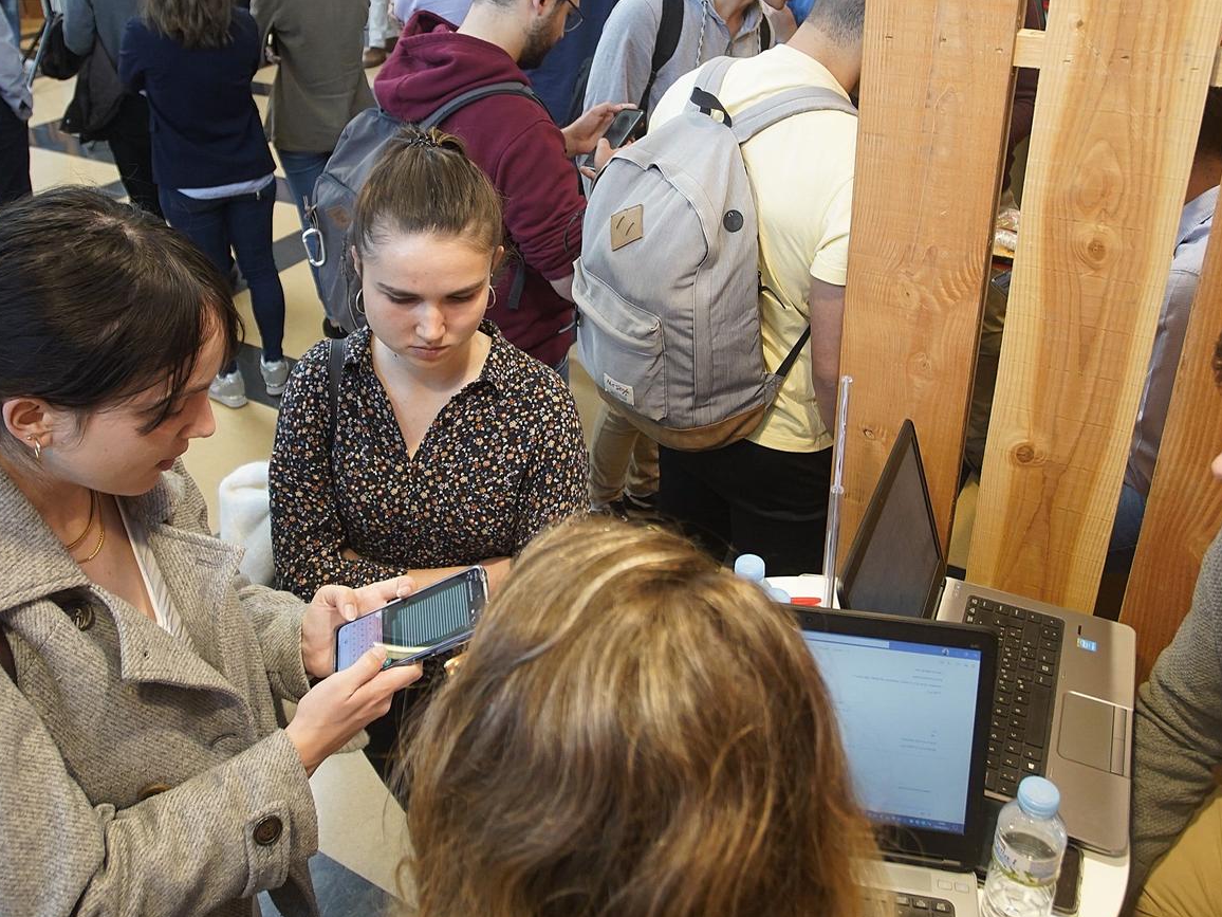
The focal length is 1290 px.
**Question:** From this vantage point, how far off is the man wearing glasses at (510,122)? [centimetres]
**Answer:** approx. 201 cm

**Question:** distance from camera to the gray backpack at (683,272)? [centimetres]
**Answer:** approx. 165 cm

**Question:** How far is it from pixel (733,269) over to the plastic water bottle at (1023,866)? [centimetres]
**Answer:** approx. 76 cm

